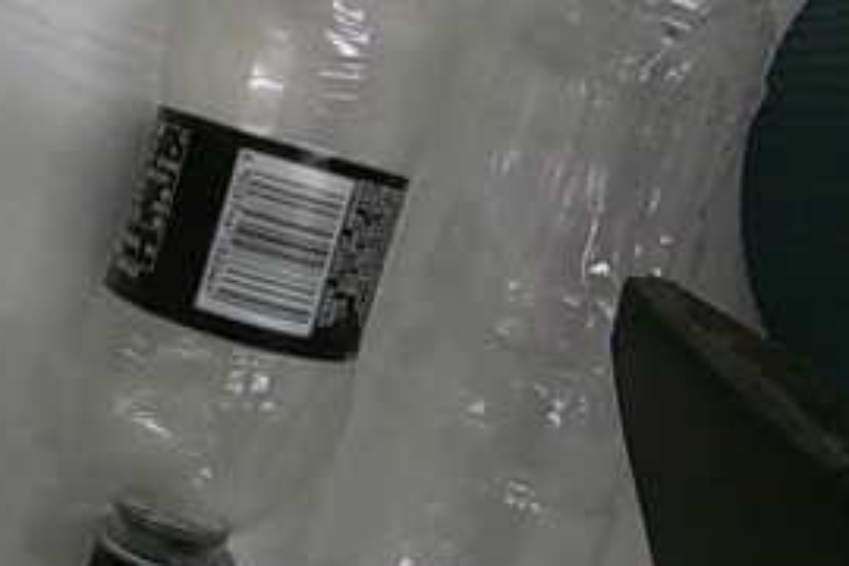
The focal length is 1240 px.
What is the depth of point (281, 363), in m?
0.246
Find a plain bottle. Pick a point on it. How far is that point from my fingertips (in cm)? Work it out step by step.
Where the fingertips would meet: at (265, 302), depth ≈ 14.9 cm
Plain bottle: at (309, 42), depth ≈ 24.6 cm
Ahead = object depth − fingertip depth = 24.6 − 14.9 = 9.7 cm
Right of the fingertips ≈ 0.5 cm
Down from the fingertips ≈ -4.1 cm
Total distance = √(ahead² + right² + down²) = √(9.7² + 0.5² + (-4.1)²) = 10.5 cm
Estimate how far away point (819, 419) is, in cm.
9.7
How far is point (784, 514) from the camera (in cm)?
9.5
